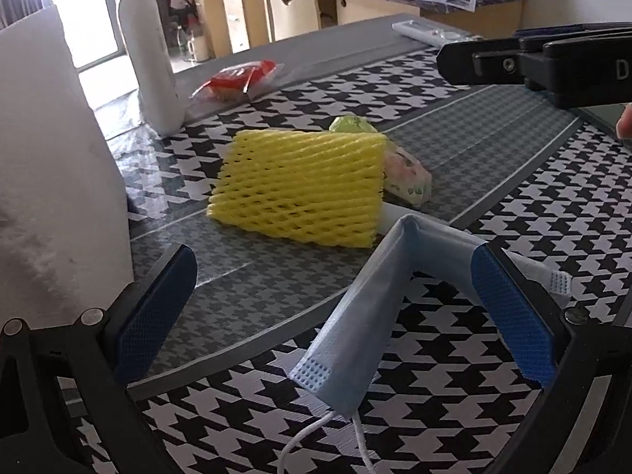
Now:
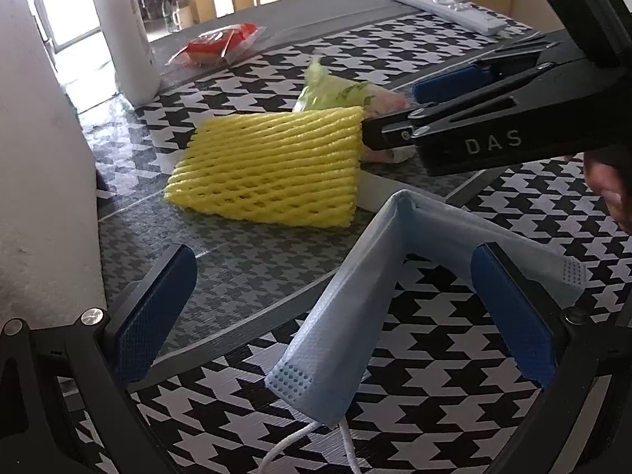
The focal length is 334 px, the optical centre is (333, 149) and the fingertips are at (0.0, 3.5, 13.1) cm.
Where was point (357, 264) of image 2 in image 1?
[369, 275]
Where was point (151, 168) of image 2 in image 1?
[179, 194]
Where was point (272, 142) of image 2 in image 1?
[304, 163]
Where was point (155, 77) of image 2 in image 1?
[180, 109]
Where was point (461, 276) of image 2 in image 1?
[462, 290]
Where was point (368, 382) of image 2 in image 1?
[378, 382]
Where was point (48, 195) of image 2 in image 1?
[93, 213]
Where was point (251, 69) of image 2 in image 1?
[271, 104]
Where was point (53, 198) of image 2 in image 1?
[96, 216]
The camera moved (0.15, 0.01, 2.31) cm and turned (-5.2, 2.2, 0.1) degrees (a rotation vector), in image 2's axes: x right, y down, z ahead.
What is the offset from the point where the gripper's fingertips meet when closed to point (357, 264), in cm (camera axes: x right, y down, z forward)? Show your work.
In image 1: (369, 275)
Lens distortion: too large to triangulate
Estimated depth: about 10.9 cm
Right of the camera = (x - centre x) * depth / focal length = (357 - 333) * 10.9 / 334 = 0.8 cm
Down from the camera = (y - centre y) * depth / focal length = (264 - 149) * 10.9 / 334 = 3.8 cm
From the fingertips = (right, down, depth) - fingertips = (0.8, 3.8, 10.9) - (0.0, 3.5, 13.1) = (0.8, 0.3, -2.2) cm
Would the fingertips close on that exact spot? yes
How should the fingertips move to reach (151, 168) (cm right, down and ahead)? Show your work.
In image 1: (179, 194)
Lens distortion: too large to triangulate
Estimated depth: about 20.7 cm
Right of the camera: about -12.7 cm
Down from the camera: about 1.3 cm
From the fingertips = (right, down, depth) - fingertips = (-12.7, 1.3, 20.7) - (0.0, 3.5, 13.1) = (-12.7, -2.2, 7.6) cm
Would the fingertips close on that exact spot? no
